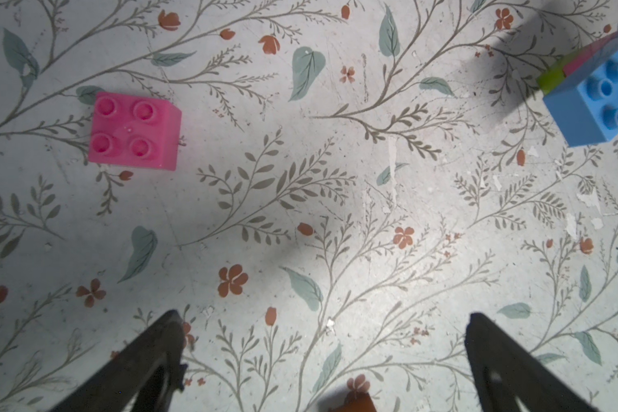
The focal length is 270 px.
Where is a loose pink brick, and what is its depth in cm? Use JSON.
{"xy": [135, 132], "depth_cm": 13.0}
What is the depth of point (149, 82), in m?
0.150
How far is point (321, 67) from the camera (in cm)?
16.9
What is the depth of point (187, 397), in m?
0.145
